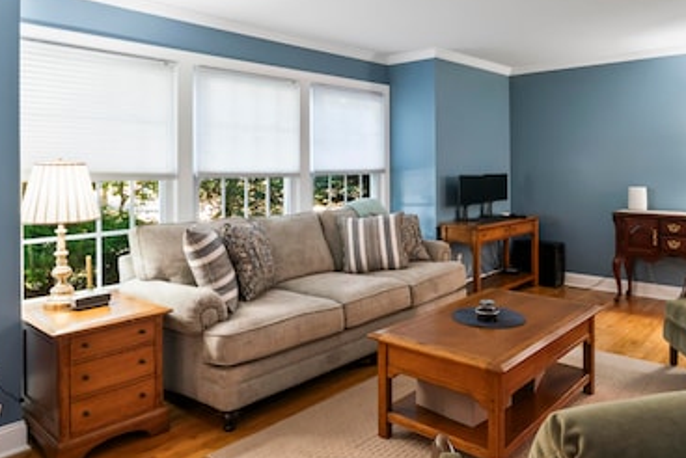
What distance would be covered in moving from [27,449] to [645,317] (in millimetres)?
4538

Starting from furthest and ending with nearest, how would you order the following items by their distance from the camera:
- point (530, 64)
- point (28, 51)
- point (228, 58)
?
point (530, 64) > point (228, 58) > point (28, 51)

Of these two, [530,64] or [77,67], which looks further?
[530,64]

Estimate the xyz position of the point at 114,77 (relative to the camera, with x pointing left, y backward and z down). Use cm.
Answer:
(148, -341, -100)

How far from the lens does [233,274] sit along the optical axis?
3.19 meters

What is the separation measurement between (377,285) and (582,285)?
322cm

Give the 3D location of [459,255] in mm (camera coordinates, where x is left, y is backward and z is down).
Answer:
(-1221, -5604, 256)

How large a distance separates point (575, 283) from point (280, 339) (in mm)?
4085

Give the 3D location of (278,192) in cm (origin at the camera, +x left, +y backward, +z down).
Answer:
(55, -463, -33)

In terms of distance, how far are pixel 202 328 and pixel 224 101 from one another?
1938 millimetres

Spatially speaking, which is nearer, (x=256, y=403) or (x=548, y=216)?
(x=256, y=403)

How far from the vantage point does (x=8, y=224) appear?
2.62 metres

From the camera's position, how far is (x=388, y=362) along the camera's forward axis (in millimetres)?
2663

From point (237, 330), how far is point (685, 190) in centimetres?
452

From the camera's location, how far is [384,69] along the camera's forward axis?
17.7ft

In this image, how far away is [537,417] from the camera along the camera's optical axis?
8.51 ft

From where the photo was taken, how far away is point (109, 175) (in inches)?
136

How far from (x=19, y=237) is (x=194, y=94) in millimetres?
1639

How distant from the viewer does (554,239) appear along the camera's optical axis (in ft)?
19.8

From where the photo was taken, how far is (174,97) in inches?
147

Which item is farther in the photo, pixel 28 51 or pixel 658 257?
pixel 658 257

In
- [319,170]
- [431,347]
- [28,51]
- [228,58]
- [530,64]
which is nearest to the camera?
[431,347]

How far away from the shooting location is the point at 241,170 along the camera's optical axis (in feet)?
13.9
